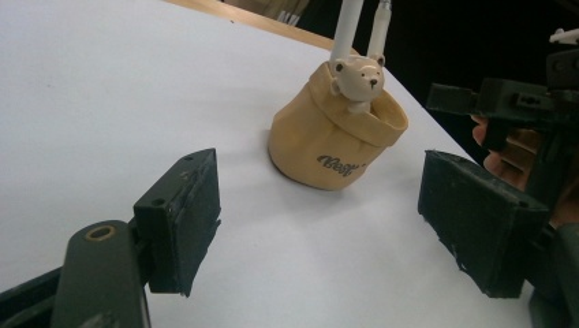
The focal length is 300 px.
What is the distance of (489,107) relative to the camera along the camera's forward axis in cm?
19.3

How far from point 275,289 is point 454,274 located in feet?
0.616

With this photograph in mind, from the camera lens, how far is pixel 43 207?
0.412 ft

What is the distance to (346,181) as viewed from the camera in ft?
0.748

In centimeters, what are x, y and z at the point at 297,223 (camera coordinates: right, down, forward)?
(0.6, 4.1, 20.0)

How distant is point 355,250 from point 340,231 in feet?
0.056

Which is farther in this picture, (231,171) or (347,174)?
(347,174)

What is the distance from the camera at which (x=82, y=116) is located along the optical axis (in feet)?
0.544

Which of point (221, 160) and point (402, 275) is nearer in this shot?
point (221, 160)

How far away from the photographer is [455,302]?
23.4cm

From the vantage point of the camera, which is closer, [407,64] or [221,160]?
[221,160]

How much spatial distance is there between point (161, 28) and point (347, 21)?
0.588 feet

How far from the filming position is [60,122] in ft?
0.514

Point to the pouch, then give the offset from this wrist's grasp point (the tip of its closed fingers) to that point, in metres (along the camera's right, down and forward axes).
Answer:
(335, 146), offset (0.021, -0.018, 0.089)

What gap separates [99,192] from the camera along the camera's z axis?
143 mm

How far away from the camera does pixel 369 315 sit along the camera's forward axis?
0.181 meters

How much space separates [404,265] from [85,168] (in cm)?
22.5

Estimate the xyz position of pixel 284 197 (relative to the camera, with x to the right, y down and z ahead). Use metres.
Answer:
(-0.002, 0.024, 0.211)
